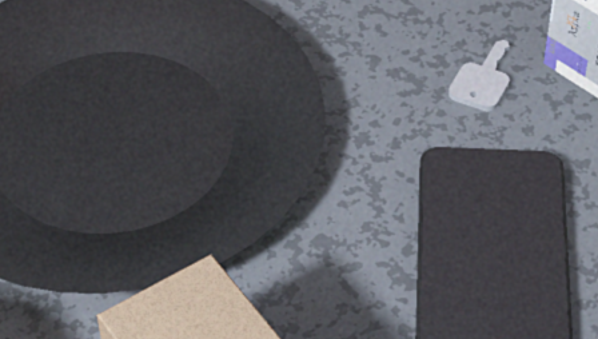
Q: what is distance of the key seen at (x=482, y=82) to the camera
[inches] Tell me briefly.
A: Somewhere near 33.1 inches.
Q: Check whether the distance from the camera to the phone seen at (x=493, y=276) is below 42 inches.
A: yes
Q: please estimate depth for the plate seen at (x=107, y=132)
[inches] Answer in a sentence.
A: The depth is 32.3 inches.
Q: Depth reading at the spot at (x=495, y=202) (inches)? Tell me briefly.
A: Estimated at 30.8 inches.
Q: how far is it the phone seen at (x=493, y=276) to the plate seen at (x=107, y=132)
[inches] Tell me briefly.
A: Roughly 8.2 inches.
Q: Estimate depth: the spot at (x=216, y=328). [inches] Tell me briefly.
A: Depth: 25.9 inches.
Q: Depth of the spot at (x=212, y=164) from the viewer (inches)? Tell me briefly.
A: Around 31.7 inches.
